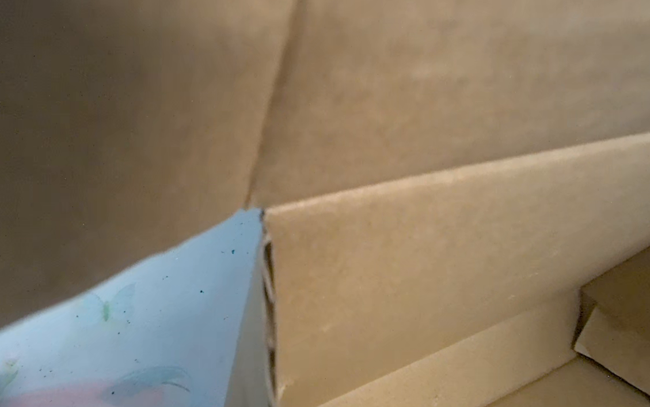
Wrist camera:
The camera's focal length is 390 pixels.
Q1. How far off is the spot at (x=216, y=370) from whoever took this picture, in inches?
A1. Around 9.6 in.

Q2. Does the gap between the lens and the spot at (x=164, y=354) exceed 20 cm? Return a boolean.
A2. True

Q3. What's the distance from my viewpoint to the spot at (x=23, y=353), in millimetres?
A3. Looks like 222 mm.

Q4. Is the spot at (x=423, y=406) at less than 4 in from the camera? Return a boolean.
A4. False

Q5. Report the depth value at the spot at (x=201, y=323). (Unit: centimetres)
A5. Roughly 26.7 cm from the viewpoint.

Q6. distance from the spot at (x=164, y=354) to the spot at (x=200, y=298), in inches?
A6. approx 1.9 in

